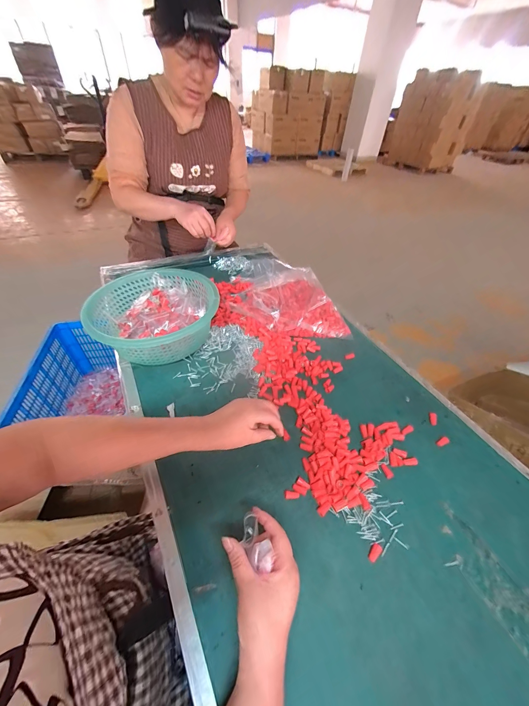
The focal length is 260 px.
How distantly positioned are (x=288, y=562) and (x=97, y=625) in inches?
7.33

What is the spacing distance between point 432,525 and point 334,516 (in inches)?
5.86

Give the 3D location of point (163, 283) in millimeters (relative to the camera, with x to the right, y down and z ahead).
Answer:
(-263, -180, 687)

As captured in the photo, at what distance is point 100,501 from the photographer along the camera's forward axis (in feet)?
3.516

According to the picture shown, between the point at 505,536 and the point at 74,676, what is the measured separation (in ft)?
1.780

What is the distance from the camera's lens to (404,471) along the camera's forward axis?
0.452 metres

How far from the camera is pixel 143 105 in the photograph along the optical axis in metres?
0.842

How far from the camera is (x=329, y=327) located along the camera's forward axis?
69.1 centimetres

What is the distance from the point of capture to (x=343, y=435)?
48.4 cm

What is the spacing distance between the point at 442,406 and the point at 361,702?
1.553 feet

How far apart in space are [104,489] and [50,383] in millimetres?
575

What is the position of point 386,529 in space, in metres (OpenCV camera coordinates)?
(0.179, 0.259, 0.389)

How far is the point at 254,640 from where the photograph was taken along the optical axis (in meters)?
0.254

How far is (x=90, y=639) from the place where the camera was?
0.726 feet

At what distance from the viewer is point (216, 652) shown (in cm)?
29.4

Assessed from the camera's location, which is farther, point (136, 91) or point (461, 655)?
point (136, 91)

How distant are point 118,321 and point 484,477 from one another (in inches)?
31.47

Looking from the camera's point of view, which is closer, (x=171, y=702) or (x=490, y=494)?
(x=171, y=702)

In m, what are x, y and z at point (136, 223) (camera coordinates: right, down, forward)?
(-0.521, -0.527, 1.074)

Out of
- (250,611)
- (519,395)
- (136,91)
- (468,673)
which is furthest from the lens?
(519,395)

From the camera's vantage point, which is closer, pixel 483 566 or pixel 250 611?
pixel 250 611

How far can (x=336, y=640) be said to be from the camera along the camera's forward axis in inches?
12.25

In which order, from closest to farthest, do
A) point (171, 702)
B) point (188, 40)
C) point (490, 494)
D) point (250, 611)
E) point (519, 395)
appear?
1. point (250, 611)
2. point (171, 702)
3. point (490, 494)
4. point (188, 40)
5. point (519, 395)
